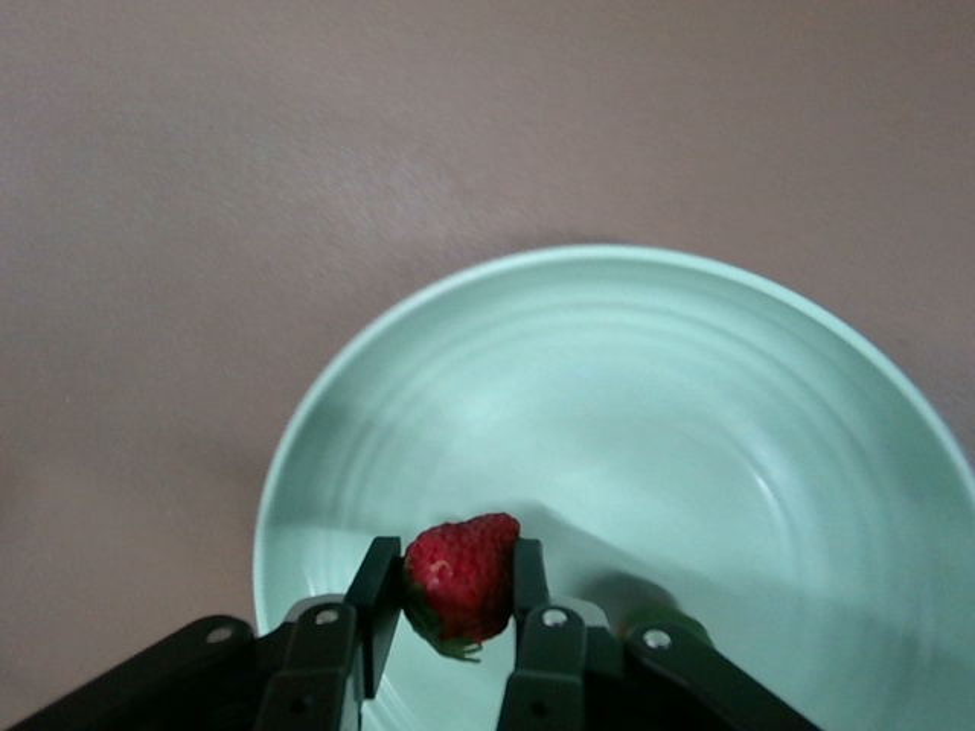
Determine whether the red strawberry @ [459, 600] is wider than 6.1 centimetres. (Y/N) N
What's nearer the camera in this picture, the red strawberry @ [459, 600] or the pale mint-green plate @ [695, 434]? the red strawberry
What's the as-the-crow-flies distance from the red strawberry @ [459, 600] to the pale mint-green plate @ [695, 434]? Spell it out. eight centimetres
